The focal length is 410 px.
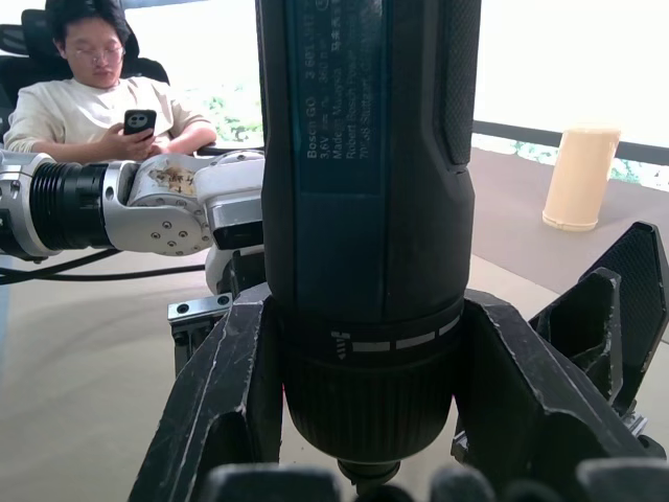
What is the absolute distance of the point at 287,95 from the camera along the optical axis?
2.50 inches

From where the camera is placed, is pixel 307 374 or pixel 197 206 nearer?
pixel 307 374

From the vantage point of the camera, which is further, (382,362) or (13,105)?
(13,105)

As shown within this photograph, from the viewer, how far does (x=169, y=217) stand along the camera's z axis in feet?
0.816

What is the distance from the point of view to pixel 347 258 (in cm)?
6.7

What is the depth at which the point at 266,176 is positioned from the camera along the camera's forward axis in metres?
0.071

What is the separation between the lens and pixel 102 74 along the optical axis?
1.106 metres

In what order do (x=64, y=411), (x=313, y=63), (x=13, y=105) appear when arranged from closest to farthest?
(x=313, y=63), (x=64, y=411), (x=13, y=105)

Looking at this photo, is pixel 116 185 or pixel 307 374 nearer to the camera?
pixel 307 374

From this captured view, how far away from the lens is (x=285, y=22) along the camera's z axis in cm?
6.2

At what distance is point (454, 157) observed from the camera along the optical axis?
0.066 meters

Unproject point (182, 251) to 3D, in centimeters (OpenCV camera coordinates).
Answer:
(-10.5, 0.2, 27.3)

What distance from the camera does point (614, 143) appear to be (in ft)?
1.391

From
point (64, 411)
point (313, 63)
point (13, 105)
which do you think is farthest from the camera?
point (13, 105)

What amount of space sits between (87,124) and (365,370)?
1255mm

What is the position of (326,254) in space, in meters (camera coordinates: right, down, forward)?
(-0.002, 0.001, 0.068)

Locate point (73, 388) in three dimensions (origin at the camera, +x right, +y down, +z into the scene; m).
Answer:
(-0.161, 0.085, 0.244)

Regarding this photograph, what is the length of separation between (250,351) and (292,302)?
0.040ft

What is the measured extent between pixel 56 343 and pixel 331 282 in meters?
0.296

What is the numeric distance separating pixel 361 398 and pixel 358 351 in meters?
0.010

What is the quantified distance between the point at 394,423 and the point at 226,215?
128mm

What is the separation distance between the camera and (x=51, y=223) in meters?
0.239
